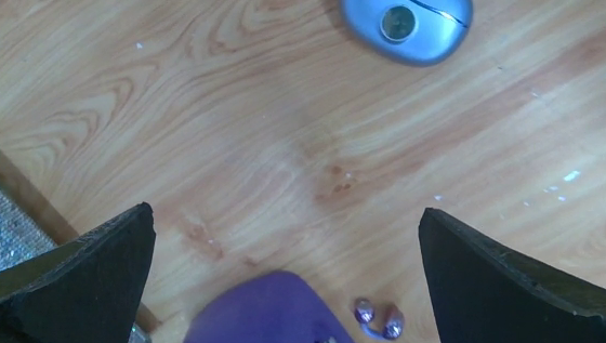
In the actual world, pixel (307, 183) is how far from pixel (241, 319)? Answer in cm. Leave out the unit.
8.3
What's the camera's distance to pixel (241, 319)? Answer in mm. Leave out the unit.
254
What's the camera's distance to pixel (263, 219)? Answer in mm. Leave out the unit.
275
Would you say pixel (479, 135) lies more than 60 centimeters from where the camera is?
No
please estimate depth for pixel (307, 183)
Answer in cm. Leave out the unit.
26.6
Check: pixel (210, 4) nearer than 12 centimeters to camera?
No
